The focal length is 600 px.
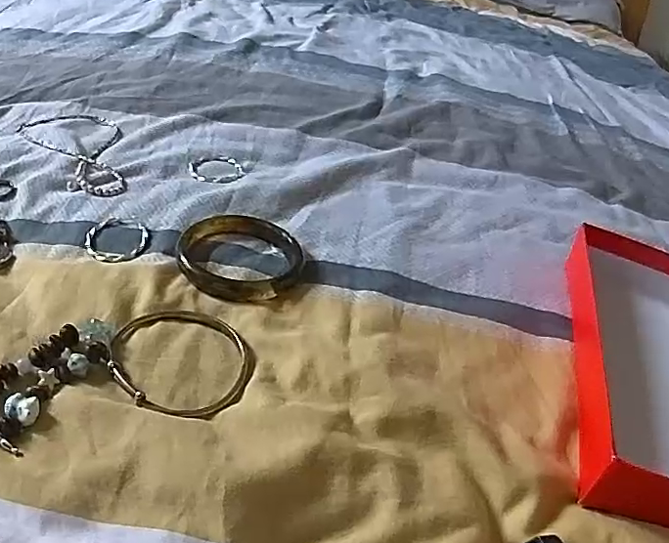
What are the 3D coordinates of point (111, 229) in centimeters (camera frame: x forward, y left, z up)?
(36.1, 13.8, 2.9)

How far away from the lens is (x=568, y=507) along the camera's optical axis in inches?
10.15

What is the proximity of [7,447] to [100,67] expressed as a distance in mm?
490

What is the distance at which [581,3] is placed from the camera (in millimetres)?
1446

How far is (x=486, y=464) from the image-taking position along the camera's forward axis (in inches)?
10.40

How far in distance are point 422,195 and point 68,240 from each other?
0.26 m

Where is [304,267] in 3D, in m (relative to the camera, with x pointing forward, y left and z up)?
(0.359, 0.018, 0.003)

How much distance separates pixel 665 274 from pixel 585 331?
0.398 feet

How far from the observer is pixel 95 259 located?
0.34 meters

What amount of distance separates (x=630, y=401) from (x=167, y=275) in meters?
0.28

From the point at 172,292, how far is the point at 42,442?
0.12 m

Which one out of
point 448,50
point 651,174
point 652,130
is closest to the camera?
point 651,174

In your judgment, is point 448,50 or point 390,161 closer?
point 390,161

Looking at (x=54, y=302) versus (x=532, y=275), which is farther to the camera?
(x=532, y=275)

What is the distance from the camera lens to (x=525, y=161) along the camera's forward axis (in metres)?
0.55

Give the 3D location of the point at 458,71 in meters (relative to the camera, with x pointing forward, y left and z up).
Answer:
(0.766, -0.168, 0.269)

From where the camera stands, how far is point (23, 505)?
0.21 m

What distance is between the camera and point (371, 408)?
27.6 cm

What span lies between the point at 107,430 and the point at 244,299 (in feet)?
0.37

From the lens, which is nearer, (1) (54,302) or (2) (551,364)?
(1) (54,302)

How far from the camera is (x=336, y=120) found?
0.55 m

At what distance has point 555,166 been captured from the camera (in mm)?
549

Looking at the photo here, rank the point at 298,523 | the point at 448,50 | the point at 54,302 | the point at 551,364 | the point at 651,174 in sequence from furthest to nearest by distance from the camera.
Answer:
the point at 448,50
the point at 651,174
the point at 551,364
the point at 54,302
the point at 298,523
